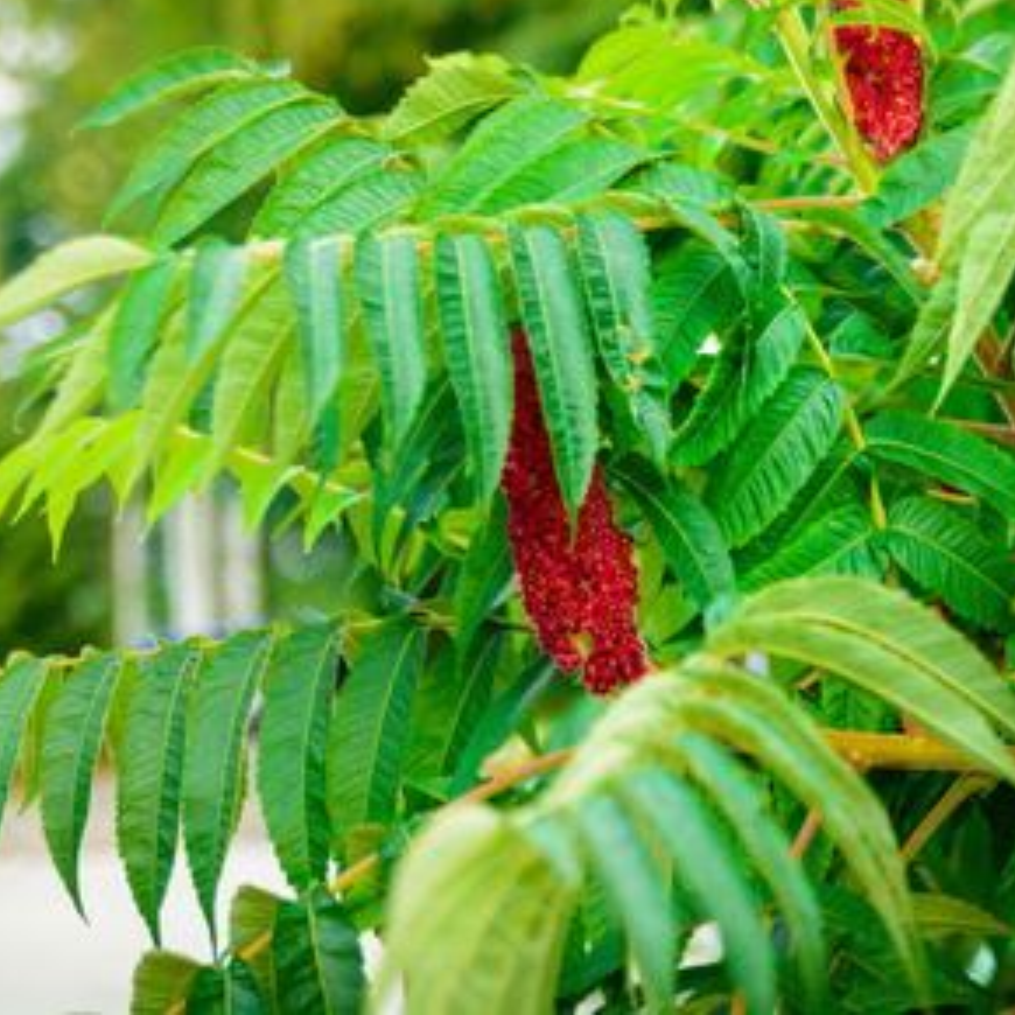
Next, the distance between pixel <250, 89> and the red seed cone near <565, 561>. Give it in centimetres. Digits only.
24.8
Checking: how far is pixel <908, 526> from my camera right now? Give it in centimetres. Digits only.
76.5
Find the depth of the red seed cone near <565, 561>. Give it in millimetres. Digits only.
771
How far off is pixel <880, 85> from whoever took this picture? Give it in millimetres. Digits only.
885
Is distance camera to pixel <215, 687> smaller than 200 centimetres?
Yes.
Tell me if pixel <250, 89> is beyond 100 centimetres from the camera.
No.
